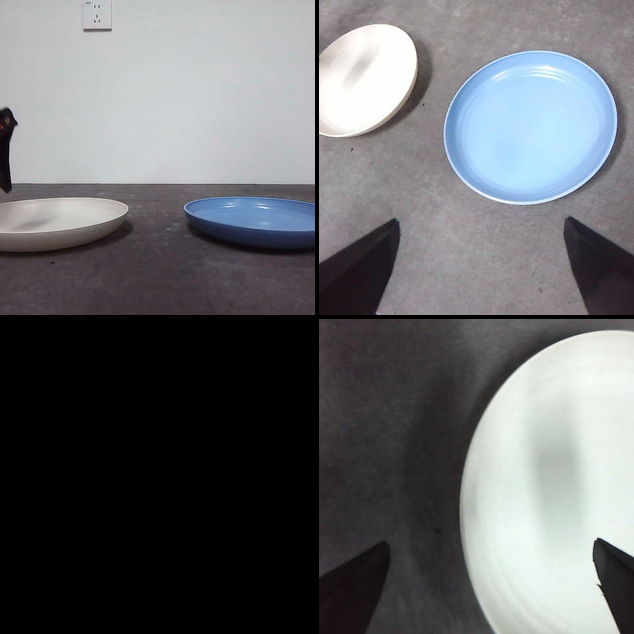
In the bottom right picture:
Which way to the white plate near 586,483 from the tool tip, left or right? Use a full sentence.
With the gripper as reference, the white plate near 586,483 sits to the right.

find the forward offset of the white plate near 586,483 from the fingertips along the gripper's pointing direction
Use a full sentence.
Along where the gripper points, the separation between its tips and the white plate near 586,483 is 7.4 cm.

